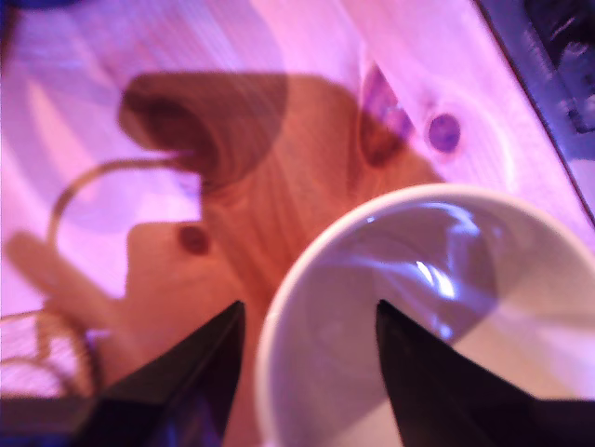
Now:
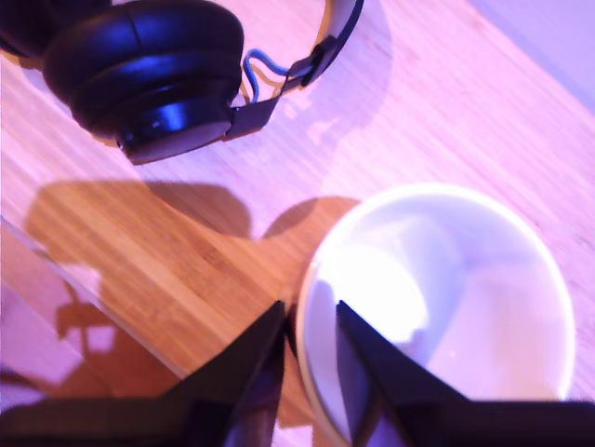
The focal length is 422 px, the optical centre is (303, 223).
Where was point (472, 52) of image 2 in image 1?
out of view
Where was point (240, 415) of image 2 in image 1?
on the gripper
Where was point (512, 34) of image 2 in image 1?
out of view
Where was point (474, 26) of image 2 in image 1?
out of view
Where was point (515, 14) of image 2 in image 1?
out of view
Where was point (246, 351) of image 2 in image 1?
on the gripper
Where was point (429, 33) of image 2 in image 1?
out of view
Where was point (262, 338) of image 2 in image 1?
on the gripper
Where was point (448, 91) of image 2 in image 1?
out of view
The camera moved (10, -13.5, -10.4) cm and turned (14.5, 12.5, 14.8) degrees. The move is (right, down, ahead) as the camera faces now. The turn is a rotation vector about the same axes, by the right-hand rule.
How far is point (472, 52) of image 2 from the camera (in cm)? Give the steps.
In image 1: out of view, so can't triangulate
Estimated depth ≈ 26.5 cm
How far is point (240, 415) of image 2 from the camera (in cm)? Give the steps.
In image 1: it moves with the camera, so can't triangulate
Estimated depth ≈ 7.9 cm
